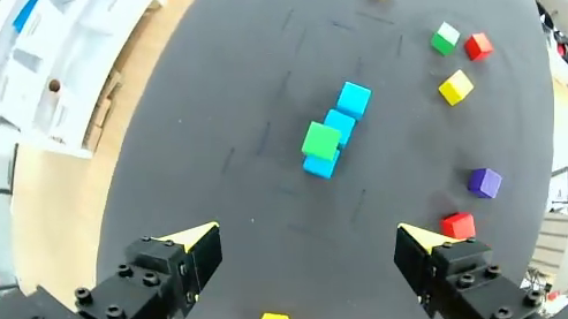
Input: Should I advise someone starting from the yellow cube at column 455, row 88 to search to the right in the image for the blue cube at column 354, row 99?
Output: no
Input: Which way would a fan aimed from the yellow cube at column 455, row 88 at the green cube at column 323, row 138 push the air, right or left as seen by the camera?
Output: left
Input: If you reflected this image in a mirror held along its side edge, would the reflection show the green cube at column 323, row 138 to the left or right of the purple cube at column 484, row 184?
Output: right
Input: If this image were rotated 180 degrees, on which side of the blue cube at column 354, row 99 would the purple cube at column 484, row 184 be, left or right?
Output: left
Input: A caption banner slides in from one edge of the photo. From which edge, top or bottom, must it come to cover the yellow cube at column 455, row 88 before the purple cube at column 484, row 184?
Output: top
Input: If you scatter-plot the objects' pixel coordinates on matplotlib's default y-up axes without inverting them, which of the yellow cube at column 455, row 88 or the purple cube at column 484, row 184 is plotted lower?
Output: the yellow cube
